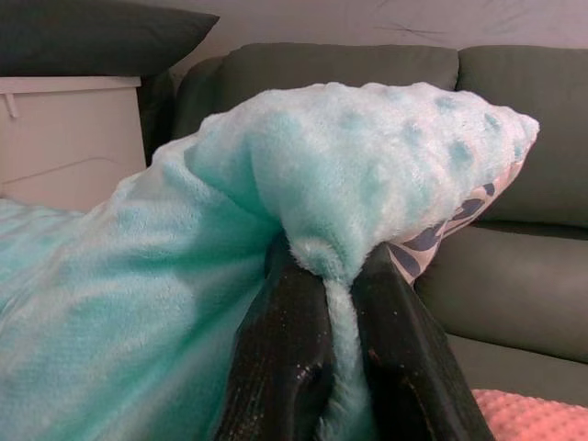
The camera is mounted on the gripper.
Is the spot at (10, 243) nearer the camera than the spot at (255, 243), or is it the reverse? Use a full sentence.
The spot at (10, 243) and the spot at (255, 243) differ in depth, and the closer of them is the spot at (255, 243).

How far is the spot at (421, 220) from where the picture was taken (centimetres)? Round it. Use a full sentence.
From the look of it, the spot at (421, 220) is 9 centimetres from the camera.

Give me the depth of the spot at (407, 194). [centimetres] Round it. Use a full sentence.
In camera coordinates, the spot at (407, 194) has a depth of 8 centimetres.

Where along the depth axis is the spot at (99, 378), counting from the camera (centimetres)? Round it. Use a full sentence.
From the lens, the spot at (99, 378) is about 8 centimetres away.

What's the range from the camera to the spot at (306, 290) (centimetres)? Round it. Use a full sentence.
In camera coordinates, the spot at (306, 290) has a depth of 7 centimetres.

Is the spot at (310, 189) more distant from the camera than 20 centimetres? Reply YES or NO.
NO.

